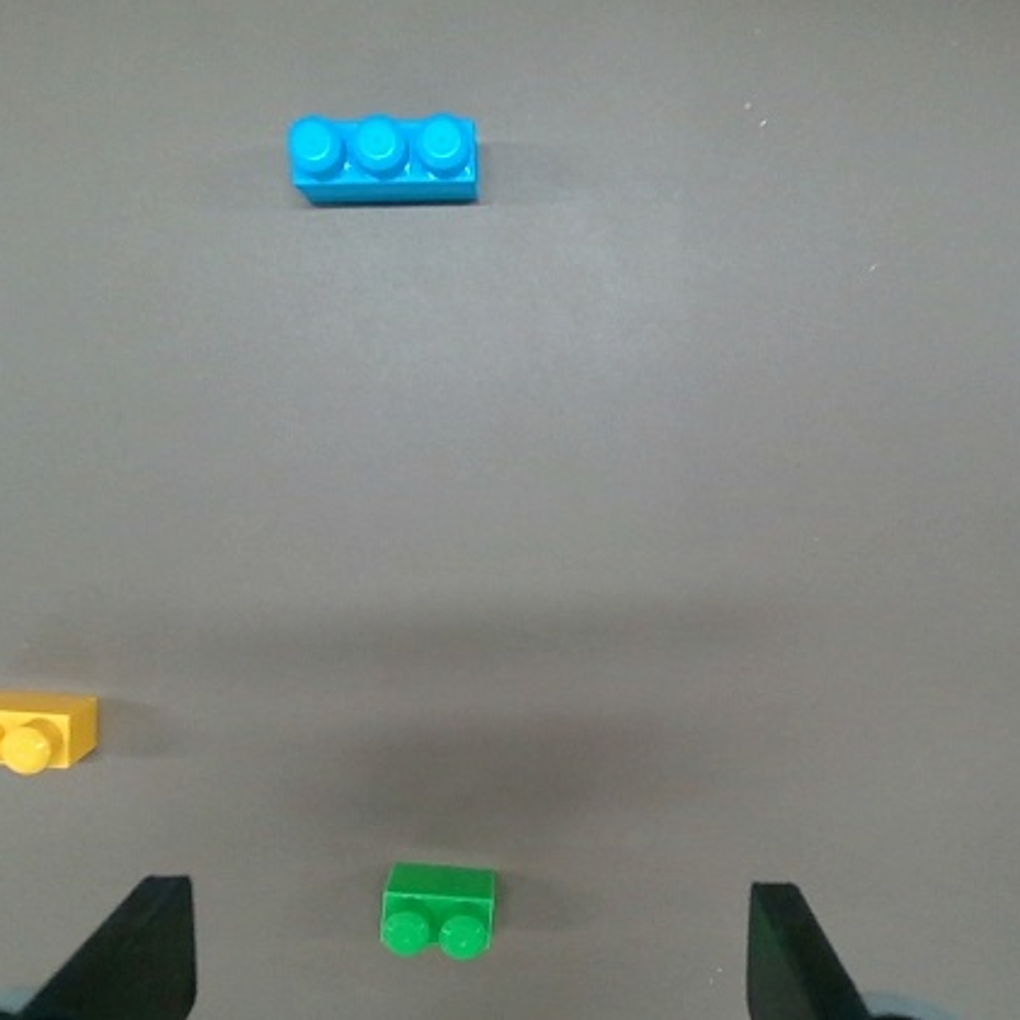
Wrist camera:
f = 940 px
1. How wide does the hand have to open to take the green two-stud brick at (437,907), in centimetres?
6.4
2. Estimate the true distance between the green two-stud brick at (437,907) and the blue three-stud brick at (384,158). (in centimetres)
40.2
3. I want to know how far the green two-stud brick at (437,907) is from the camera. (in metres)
0.530
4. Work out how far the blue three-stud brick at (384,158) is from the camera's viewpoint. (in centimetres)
46.2
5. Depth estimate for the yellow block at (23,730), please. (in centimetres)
49.5
